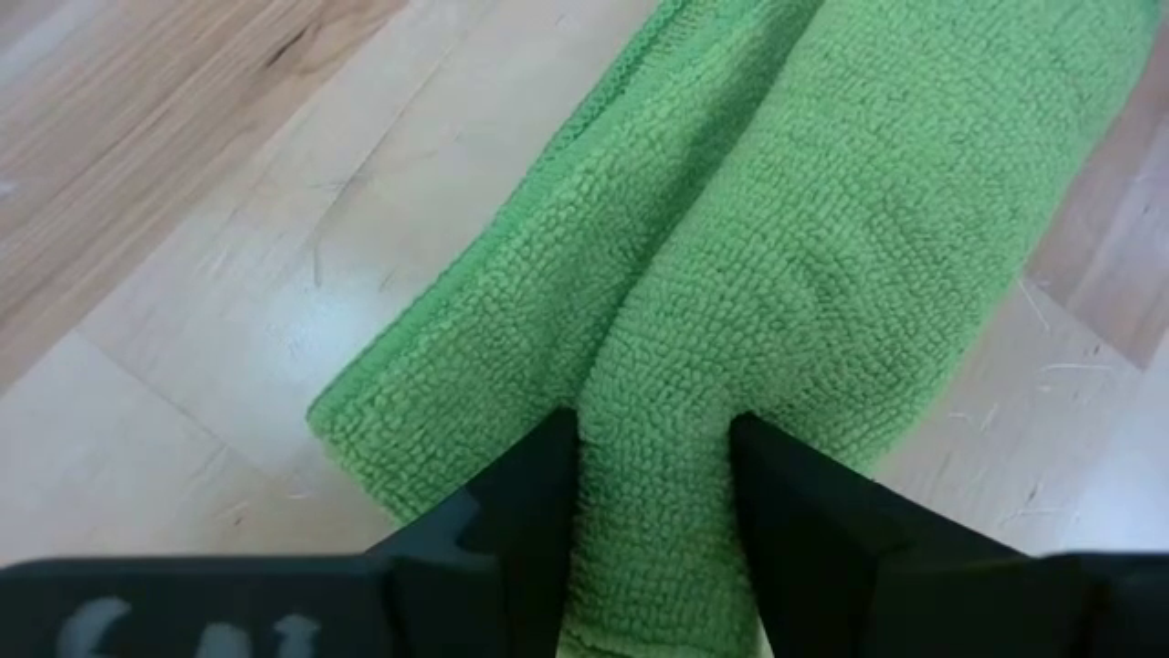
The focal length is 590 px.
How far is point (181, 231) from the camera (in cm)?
9.6
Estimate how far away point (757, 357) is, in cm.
9.3
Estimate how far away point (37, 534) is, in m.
0.09
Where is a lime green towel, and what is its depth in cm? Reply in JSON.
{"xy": [749, 254], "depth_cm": 9.4}
